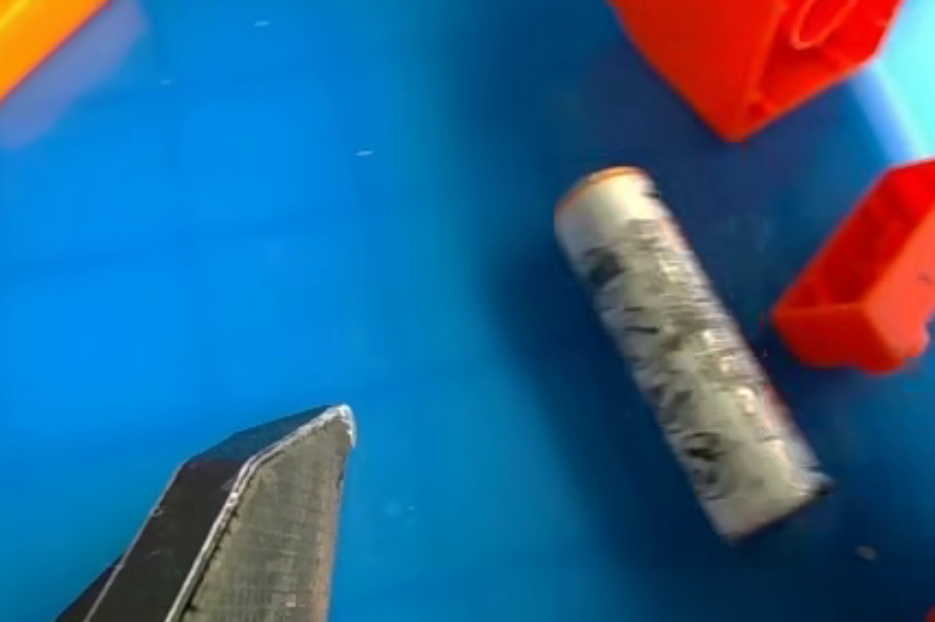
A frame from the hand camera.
How far from the camera would you say the orange bricks is? Roughly is fine. ~0.11 m
Before I go further, how long is the battery? Roughly is fine. ~0.05 m
Am I right that the battery is wider than 0.031 m? No
